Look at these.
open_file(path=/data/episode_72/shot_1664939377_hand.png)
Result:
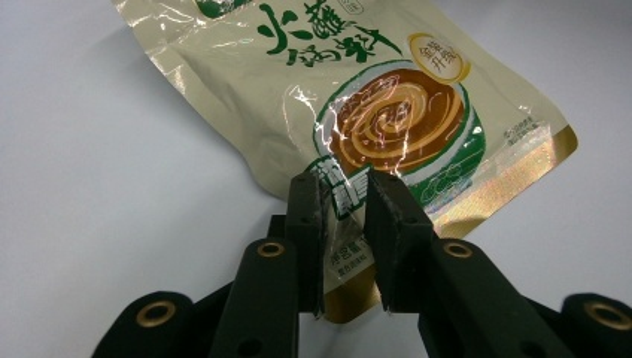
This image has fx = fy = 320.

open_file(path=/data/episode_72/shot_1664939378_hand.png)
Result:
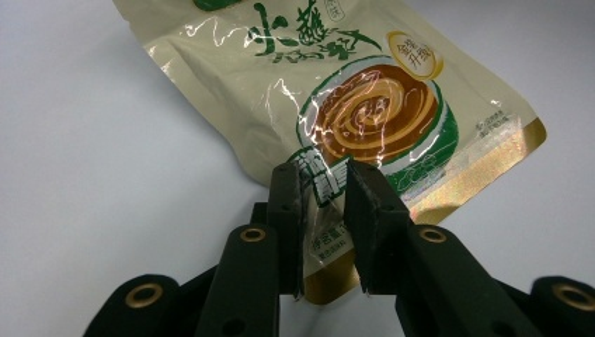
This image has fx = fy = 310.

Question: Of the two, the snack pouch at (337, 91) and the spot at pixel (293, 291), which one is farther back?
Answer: the snack pouch at (337, 91)

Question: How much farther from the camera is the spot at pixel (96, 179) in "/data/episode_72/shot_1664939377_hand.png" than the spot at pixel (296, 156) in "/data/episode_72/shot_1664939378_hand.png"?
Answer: 3.5 cm

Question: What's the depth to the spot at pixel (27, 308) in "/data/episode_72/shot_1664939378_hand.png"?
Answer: around 10.7 cm

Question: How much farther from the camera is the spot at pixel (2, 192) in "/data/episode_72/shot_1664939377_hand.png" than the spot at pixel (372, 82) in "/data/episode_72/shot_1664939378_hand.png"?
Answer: 2.4 cm

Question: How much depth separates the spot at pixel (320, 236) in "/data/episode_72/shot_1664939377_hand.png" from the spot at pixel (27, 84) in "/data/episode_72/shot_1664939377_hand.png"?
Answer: around 8.2 cm

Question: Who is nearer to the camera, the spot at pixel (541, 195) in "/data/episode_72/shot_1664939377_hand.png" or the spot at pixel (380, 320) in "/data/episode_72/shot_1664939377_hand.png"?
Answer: the spot at pixel (380, 320) in "/data/episode_72/shot_1664939377_hand.png"

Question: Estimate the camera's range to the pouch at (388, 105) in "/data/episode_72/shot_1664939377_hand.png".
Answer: around 10.5 cm

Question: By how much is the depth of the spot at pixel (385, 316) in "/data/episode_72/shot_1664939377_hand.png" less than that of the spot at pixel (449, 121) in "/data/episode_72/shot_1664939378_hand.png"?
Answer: 2.5 cm

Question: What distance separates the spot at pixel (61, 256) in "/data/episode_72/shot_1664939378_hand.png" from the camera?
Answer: around 11.5 cm

